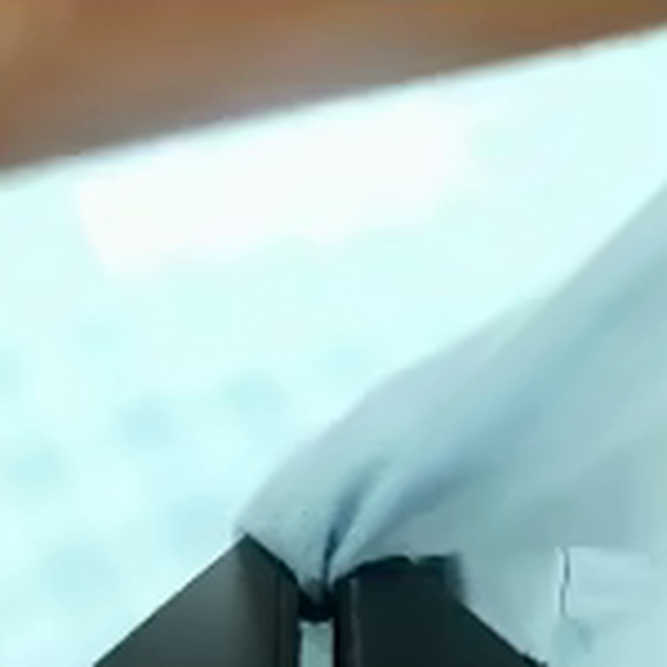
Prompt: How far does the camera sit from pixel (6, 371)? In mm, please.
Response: 690 mm, roughly.

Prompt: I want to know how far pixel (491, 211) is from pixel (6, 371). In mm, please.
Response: Somewhere around 409 mm.

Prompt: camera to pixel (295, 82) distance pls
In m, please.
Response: 0.907 m from the camera.

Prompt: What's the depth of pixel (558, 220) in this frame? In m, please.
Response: About 0.893 m.

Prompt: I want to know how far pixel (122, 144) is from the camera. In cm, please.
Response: Somewhere near 82.3 cm.

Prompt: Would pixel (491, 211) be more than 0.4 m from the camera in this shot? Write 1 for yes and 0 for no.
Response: 1

